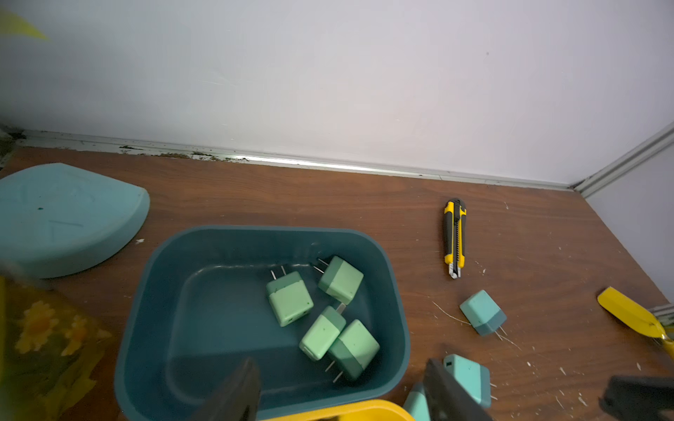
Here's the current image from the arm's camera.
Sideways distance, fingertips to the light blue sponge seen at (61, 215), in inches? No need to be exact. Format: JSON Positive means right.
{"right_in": -12}
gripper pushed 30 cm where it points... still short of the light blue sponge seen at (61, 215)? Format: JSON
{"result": false}
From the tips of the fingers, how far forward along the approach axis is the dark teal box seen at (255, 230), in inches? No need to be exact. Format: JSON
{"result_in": 7}
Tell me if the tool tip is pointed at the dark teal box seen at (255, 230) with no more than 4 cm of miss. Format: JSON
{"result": false}
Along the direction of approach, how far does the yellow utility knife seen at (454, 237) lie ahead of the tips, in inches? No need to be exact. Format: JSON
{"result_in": 11}
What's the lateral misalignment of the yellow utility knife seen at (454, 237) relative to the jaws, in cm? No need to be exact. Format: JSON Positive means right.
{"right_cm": 20}
